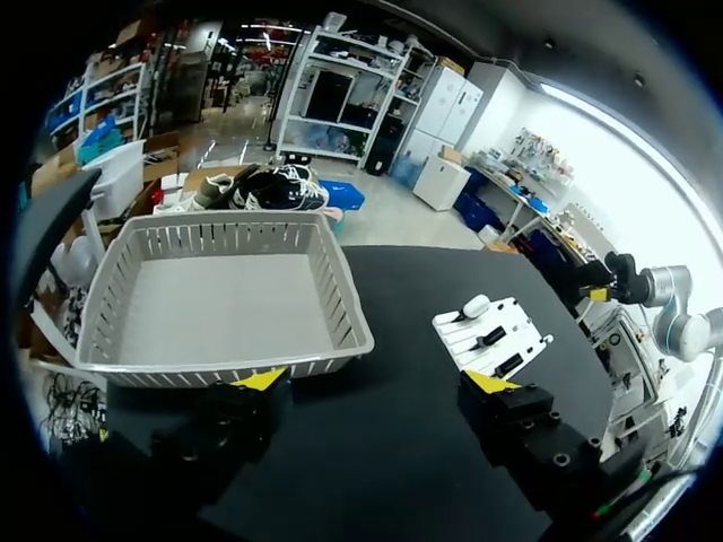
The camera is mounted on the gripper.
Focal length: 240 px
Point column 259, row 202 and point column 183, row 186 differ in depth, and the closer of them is point column 259, row 202.
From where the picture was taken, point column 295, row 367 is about 22.1 cm away.
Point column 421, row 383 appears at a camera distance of 30.4 cm.
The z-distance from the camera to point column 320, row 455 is 19.9 cm.
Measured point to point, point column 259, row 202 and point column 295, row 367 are 45.7 cm apart.
